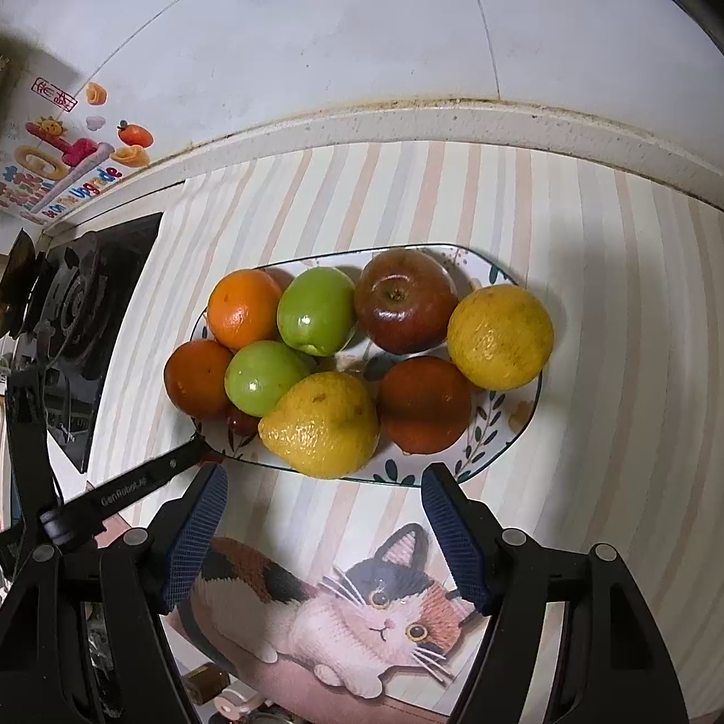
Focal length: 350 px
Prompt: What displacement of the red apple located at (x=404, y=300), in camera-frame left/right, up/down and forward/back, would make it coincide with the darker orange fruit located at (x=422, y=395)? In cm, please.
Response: 0.7 right, 5.0 down and 0.9 back

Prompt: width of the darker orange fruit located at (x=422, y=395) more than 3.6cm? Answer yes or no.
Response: yes

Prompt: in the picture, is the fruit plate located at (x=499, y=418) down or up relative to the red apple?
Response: down

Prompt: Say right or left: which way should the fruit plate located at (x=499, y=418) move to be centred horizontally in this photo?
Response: left

